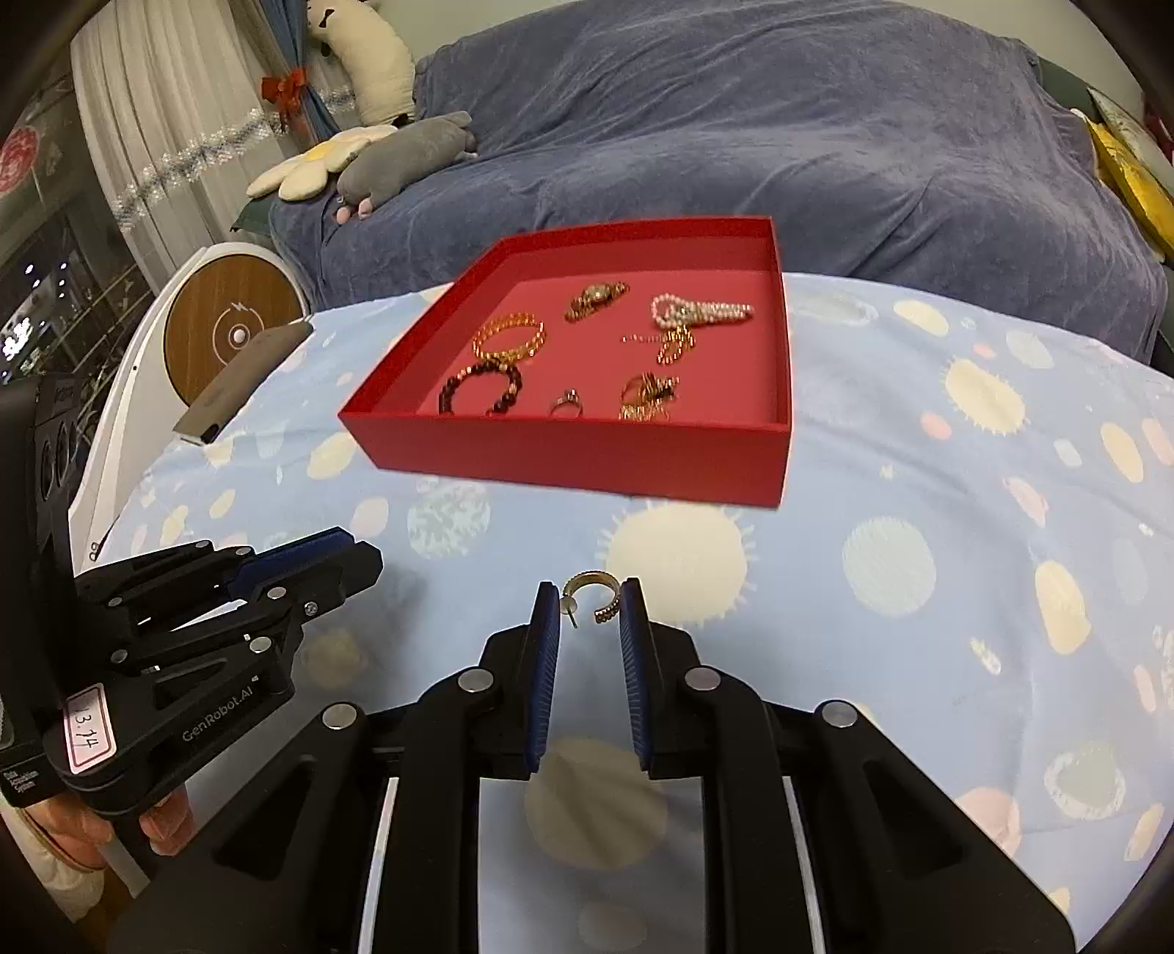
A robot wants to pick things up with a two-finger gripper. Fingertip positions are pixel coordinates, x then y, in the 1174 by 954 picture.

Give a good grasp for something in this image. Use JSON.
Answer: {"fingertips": [[580, 288], [615, 315]]}

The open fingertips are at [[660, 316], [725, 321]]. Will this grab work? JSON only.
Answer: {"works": false, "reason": "too_narrow"}

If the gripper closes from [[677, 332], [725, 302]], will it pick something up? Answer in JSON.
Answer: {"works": false, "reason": "slips"}

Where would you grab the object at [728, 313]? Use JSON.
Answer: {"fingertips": [[699, 299], [705, 337]]}

